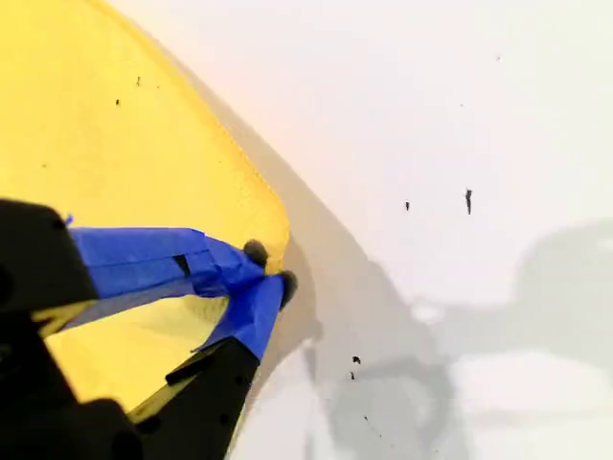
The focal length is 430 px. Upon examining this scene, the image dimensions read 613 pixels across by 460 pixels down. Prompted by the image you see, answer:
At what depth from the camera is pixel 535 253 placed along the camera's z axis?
172 mm

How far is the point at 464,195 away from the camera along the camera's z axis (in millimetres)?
178

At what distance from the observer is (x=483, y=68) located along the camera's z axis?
17.3 centimetres

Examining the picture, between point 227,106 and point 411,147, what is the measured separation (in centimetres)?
8.6

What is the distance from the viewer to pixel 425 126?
0.180m

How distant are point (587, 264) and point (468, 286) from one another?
0.044m

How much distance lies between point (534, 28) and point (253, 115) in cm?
12.0

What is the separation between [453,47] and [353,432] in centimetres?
17.4

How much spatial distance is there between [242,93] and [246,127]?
0.62 inches

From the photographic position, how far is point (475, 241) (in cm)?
17.8

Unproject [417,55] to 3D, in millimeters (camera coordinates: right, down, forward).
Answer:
(44, -72, 179)

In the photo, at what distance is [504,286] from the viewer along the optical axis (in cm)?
17.6

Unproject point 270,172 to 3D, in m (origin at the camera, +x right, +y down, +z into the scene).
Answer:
(-0.018, -0.026, 0.199)

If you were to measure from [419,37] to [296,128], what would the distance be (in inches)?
2.48

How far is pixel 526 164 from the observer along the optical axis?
17.1 centimetres

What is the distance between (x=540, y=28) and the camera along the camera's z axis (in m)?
0.166

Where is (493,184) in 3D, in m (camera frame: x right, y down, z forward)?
(0.074, -0.018, 0.175)

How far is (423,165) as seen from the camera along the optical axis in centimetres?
18.1
